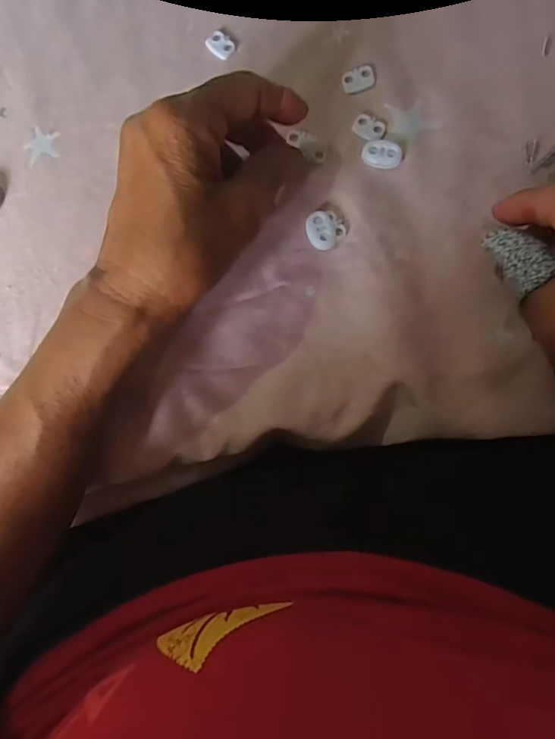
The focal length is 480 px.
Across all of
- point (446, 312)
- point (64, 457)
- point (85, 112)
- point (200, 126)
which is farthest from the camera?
point (85, 112)

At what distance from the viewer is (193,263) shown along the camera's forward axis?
0.678ft

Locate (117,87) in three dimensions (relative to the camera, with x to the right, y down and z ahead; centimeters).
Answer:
(-9.8, -17.3, 29.2)

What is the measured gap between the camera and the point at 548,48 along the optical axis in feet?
0.896

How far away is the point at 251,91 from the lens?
0.221m

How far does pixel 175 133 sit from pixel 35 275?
138mm

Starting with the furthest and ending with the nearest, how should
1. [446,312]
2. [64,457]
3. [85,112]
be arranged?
[85,112]
[446,312]
[64,457]

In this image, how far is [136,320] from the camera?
0.207m

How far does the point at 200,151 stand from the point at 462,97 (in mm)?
168

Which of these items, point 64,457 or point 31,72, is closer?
point 64,457

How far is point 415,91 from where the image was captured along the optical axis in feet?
0.911

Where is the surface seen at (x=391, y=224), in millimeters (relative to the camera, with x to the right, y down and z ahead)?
(64, -81, 267)

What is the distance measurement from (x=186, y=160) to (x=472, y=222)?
0.524 ft

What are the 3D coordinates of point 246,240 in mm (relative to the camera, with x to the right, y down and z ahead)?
(-15, -61, 225)

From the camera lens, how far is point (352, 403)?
0.260m

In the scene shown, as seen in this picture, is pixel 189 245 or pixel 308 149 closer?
pixel 189 245

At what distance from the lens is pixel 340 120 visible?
0.279 m

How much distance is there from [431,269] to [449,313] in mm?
27

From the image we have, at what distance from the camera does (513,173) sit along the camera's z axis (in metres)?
0.266

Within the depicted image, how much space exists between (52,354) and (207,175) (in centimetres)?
10.4

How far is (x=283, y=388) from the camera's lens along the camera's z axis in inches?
10.24

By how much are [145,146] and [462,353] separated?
0.606 feet

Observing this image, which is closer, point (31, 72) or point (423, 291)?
point (423, 291)
